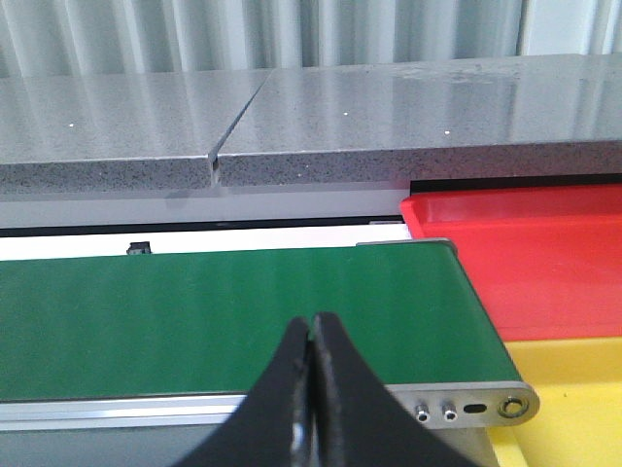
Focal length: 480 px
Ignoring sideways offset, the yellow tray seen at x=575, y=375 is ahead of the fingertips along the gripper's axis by 18 cm.
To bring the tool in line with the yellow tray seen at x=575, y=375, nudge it right.
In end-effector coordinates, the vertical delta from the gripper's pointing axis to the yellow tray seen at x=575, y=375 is 14 cm down.
